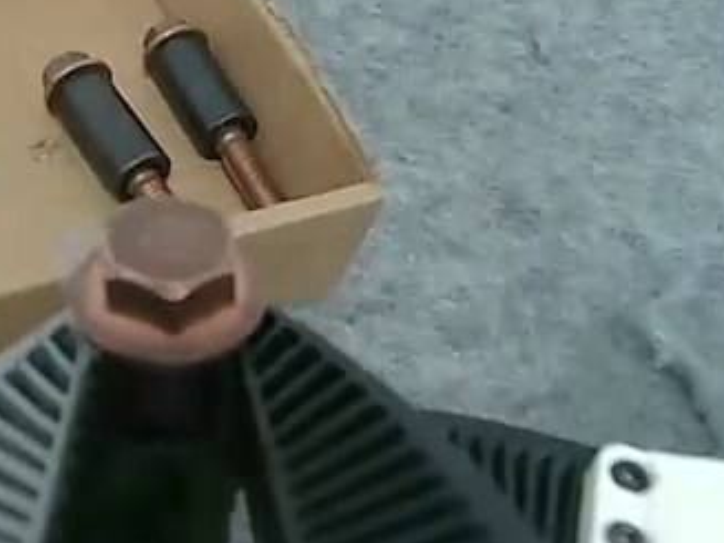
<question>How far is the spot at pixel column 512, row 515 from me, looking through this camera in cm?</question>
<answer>9.1 cm.</answer>
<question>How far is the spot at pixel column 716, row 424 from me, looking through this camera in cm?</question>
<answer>26.7 cm.</answer>
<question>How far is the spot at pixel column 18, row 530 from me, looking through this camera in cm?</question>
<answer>8.6 cm.</answer>
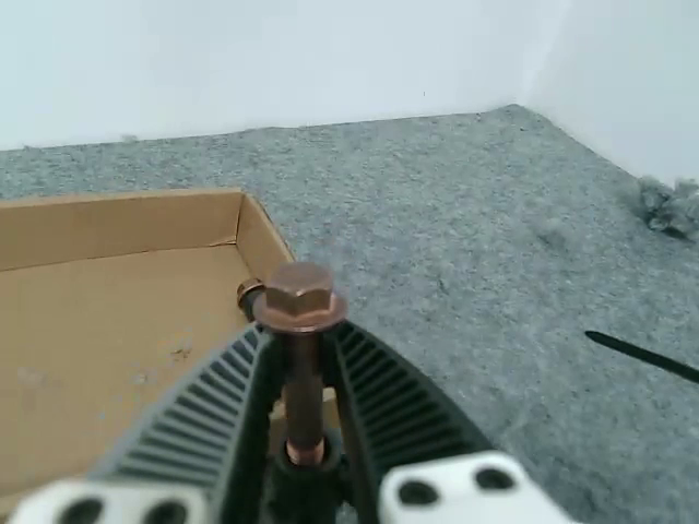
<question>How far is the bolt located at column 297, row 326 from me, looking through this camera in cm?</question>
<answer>11.1 cm.</answer>
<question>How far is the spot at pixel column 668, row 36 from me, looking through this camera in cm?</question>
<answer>49.9 cm.</answer>
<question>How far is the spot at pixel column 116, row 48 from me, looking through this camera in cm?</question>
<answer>33.8 cm.</answer>
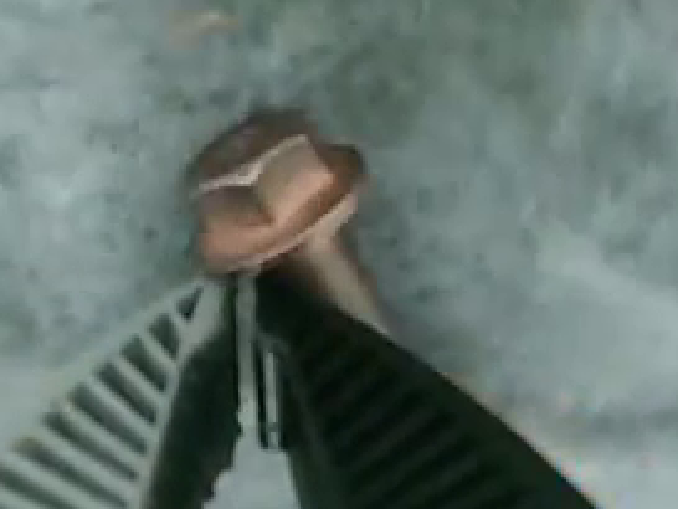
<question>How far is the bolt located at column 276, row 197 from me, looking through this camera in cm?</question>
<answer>11.8 cm.</answer>
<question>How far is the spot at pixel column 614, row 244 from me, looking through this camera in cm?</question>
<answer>13.8 cm.</answer>
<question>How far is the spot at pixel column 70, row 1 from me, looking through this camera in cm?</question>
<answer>12.4 cm.</answer>
